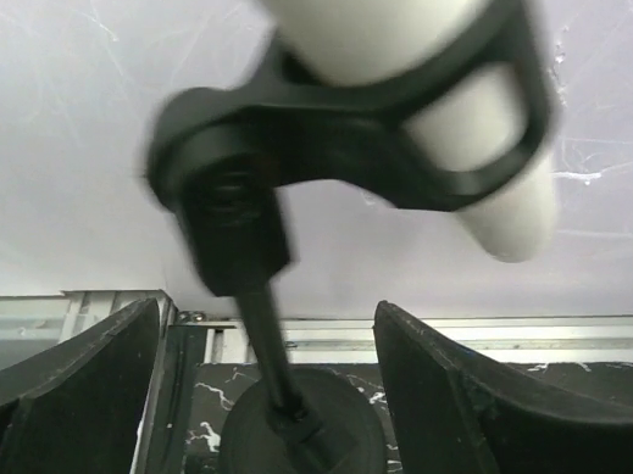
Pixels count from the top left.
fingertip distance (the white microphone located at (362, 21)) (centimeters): 10.2
